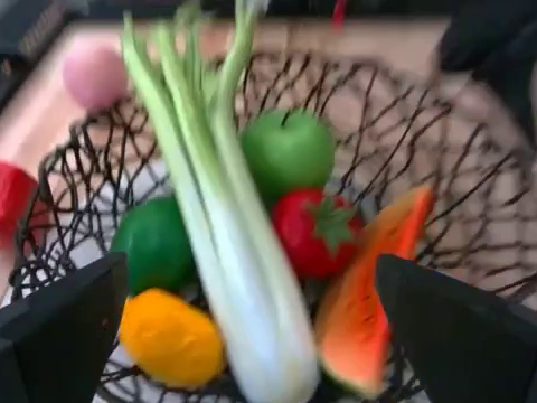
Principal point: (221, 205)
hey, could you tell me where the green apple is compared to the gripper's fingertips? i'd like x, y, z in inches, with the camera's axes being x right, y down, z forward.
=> 1.5, -2.7, 6.3
